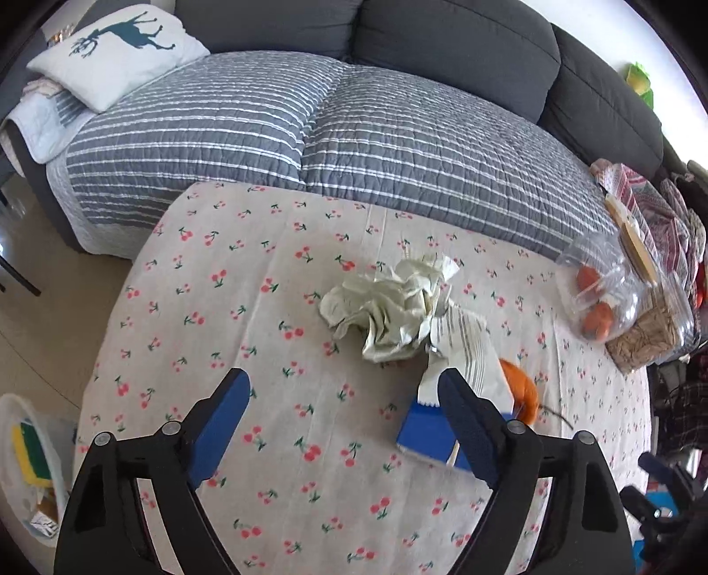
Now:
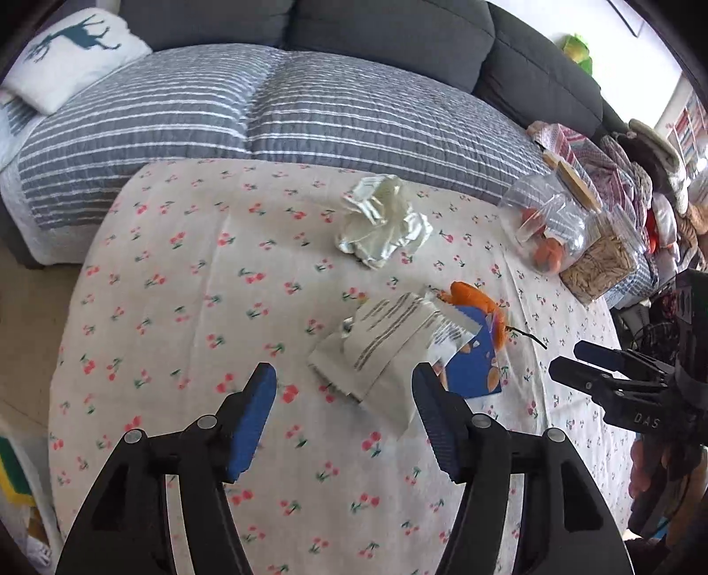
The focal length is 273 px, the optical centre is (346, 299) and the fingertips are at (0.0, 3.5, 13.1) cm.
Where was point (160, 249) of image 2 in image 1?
[201, 284]
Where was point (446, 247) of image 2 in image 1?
[496, 313]
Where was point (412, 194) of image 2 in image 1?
[469, 249]
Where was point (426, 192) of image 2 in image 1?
[484, 245]
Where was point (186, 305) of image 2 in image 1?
[222, 351]
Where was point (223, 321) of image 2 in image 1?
[257, 374]
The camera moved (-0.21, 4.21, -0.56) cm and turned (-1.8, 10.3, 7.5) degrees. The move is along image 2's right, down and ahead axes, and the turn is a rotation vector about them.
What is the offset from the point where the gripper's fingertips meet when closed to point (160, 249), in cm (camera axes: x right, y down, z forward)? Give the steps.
In image 1: (201, 284)
Lens distortion: too large to triangulate
Depth ≈ 18.6 cm
Right of the camera ≈ -15.5 cm
Down from the camera ≈ -4.2 cm
Offset = (right, down, depth) − fingertips = (-15.5, -4.2, 18.6) − (0.0, 3.5, 13.1) = (-15.5, -7.7, 5.5) cm
Between the fingers? no
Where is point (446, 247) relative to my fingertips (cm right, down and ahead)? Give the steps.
In image 1: (496, 313)
Lens distortion: large, but it has little effect on this depth
Without the rotation = (496, 313) rotated by (1.8, -10.3, -7.5) degrees = (437, 289)
Shift in y = 289 − 247 = 42 px
Pixels from centre = 289 − 299 = -10 px
Depth = (focal length × move down − pixels from centre × move ahead) / shift = (273 × 4.21 − (-10) × (-0.56)) / 42 = (1149.33 − 5.6) / 42 = 1143.73 / 42 = 27.2 cm
Right of the camera ≈ 10.6 cm
Down from the camera ≈ -5.4 cm
Offset = (right, down, depth) − fingertips = (10.6, -5.4, 27.2) − (0.0, 3.5, 13.1) = (10.6, -8.9, 14.1) cm
Between the fingers? no
